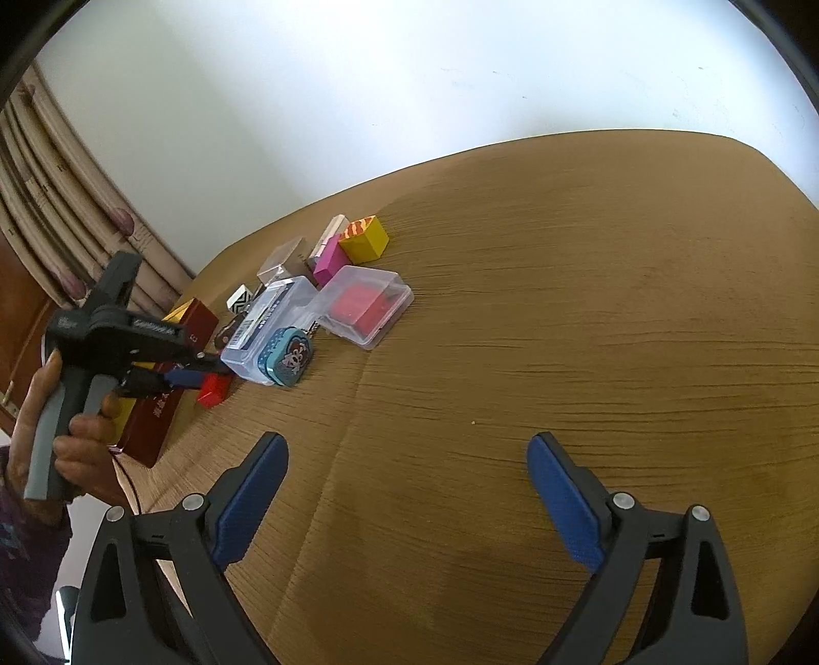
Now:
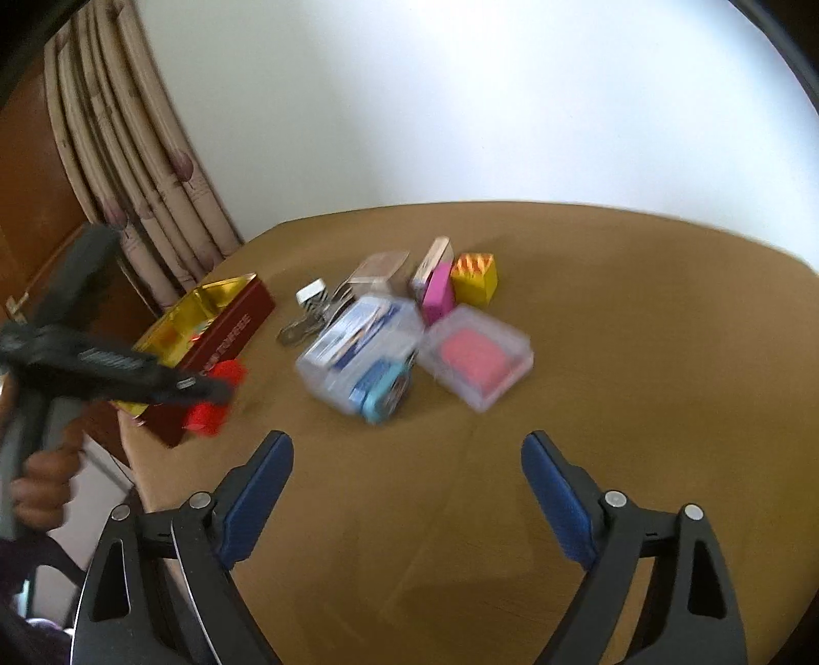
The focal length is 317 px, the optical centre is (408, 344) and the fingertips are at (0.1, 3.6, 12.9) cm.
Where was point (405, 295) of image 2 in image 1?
[303, 273]
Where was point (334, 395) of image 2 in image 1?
[251, 371]
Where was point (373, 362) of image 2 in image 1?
[272, 333]
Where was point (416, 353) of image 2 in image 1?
[317, 320]
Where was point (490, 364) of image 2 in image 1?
[371, 307]
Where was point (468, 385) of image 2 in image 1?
[353, 330]
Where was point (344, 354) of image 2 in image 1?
[251, 335]
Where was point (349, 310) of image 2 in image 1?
[259, 299]
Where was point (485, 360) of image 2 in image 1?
[367, 304]
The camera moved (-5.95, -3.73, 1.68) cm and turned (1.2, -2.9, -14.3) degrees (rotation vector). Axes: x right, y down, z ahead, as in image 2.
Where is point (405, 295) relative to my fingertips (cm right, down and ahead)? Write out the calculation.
Match in image 1: (303, 273)
Lens distortion: small
Without the rotation = (303, 273) rotated by (-1.2, 2.9, 14.3) degrees = (340, 260)
Parallax in x = 340 - 405 = -65 px
Pixels from centre = 340 - 408 = -68 px
Depth = (focal length * move right - pixels from centre * move ahead) / parallax = (317 * (-5.95) - (-68) * 1.68) / (-65) = (-1886.15 - (-114.24)) / (-65) = -1771.91 / (-65) = 27.3 cm
Right of the camera = (x - centre x) * depth / focal length = (405 - 408) * 27.3 / 317 = -0.3 cm
Down from the camera = (y - centre y) * depth / focal length = (295 - 344) * 27.3 / 317 = -4.2 cm
Offset = (right, down, depth) - fingertips = (-0.3, -4.2, 27.3) - (0.1, 3.6, 12.9) = (-0.4, -7.8, 14.4) cm
Would closing now pinch that exact spot? no
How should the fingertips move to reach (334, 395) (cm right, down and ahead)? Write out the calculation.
Match in image 1: (251, 371)
Lens distortion: too large to triangulate
Depth: about 19.8 cm
Right of the camera = (x - centre x) * depth / focal length = (334 - 408) * 19.8 / 317 = -4.6 cm
Down from the camera = (y - centre y) * depth / focal length = (395 - 344) * 19.8 / 317 = 3.2 cm
Offset = (right, down, depth) - fingertips = (-4.6, 3.2, 19.8) - (0.1, 3.6, 12.9) = (-4.7, -0.4, 6.9) cm
Would closing now pinch that exact spot? no
